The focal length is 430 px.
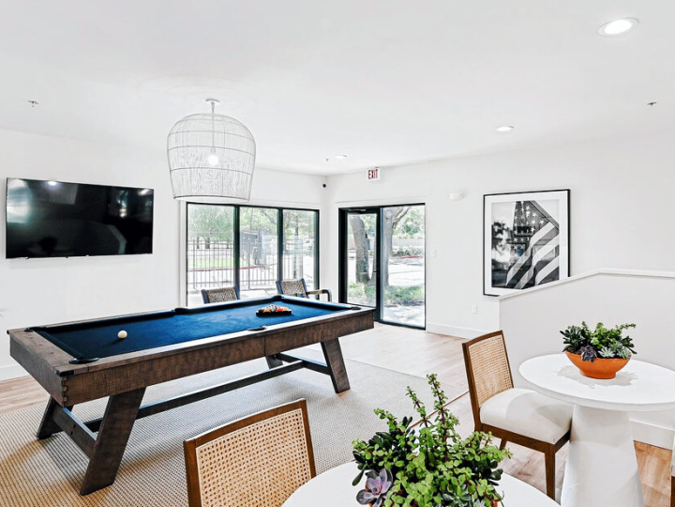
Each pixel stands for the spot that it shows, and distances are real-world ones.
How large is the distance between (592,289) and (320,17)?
8.14 feet

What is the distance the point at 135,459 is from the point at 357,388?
1.89 m

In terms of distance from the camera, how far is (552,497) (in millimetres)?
2031

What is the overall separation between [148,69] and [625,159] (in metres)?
4.48

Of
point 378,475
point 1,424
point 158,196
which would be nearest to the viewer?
point 378,475

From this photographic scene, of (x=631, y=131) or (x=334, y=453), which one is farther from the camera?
(x=631, y=131)

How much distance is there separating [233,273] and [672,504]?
5430 millimetres

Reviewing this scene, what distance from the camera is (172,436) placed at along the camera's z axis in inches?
120

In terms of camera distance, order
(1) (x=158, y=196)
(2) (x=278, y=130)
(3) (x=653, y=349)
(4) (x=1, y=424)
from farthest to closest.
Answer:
(1) (x=158, y=196), (2) (x=278, y=130), (4) (x=1, y=424), (3) (x=653, y=349)

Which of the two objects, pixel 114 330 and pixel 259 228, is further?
pixel 259 228

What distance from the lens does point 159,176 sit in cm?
530

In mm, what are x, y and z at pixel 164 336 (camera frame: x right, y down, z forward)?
(-1159, 557, 2896)

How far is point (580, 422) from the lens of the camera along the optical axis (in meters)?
2.00

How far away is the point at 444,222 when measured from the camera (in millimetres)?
5921

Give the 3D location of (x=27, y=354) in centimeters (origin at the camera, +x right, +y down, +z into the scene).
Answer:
(-176, 57, 248)

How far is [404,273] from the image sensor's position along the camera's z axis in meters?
6.63

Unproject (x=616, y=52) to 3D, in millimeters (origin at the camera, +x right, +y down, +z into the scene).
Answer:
(1597, -1150, 2392)

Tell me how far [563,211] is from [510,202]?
0.64 m

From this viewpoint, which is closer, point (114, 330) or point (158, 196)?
point (114, 330)

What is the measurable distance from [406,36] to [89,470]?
2907mm

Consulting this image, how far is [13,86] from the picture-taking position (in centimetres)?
301

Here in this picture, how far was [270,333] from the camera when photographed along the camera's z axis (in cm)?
294

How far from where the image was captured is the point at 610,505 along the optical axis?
6.29ft
